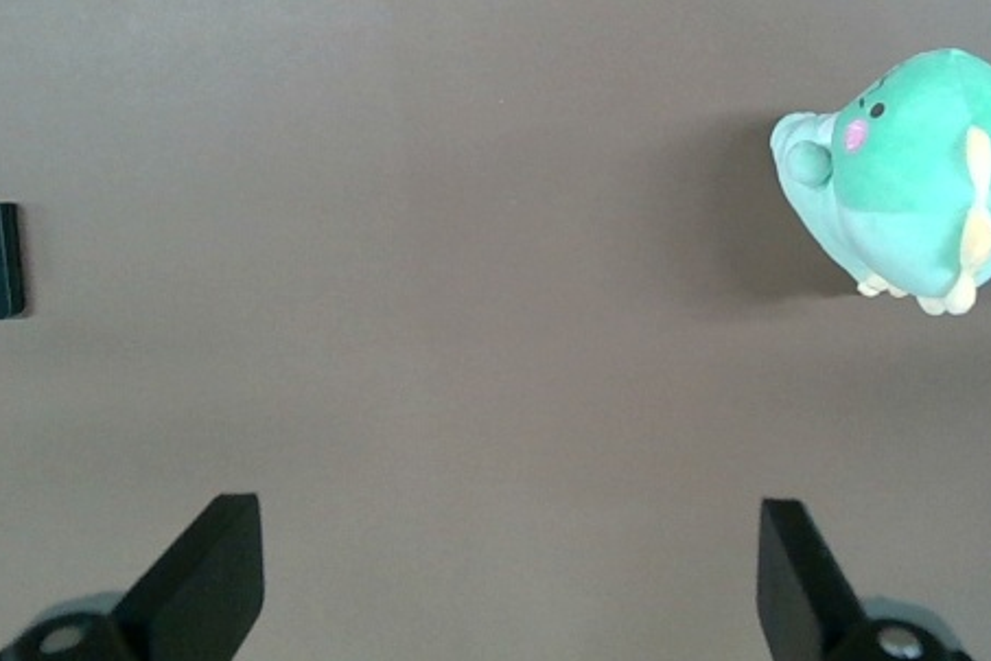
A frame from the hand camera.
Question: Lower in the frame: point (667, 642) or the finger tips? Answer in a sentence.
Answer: In the frame, point (667, 642) appears lower than the finger tips.

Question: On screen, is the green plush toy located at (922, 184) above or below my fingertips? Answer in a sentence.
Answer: The green plush toy located at (922, 184) appears above the fingertips in the camera image.

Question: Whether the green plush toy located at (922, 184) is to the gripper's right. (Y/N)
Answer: Y

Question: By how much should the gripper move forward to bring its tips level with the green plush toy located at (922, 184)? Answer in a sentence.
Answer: Along the tool axis, the green plush toy located at (922, 184) sits beyond the tool tip by 0.246m.

